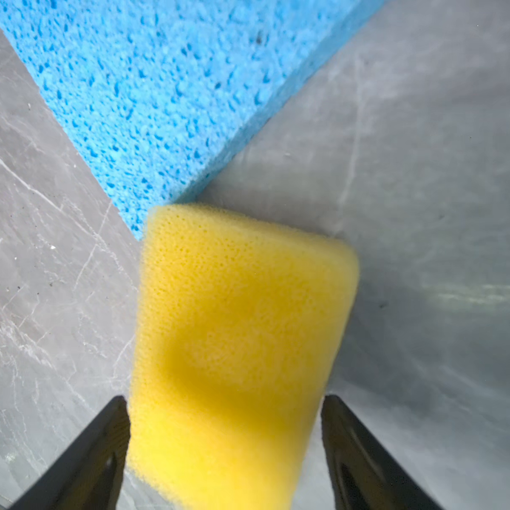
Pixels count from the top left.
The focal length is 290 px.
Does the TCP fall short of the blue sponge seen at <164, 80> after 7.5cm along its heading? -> no
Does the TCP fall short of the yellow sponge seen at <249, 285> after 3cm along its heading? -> no
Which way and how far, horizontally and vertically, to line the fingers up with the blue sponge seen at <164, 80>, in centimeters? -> left by 1.9 / up by 9.1
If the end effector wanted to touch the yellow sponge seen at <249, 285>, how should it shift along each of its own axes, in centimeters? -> right by 0.9 / up by 3.8 / forward by 1.2
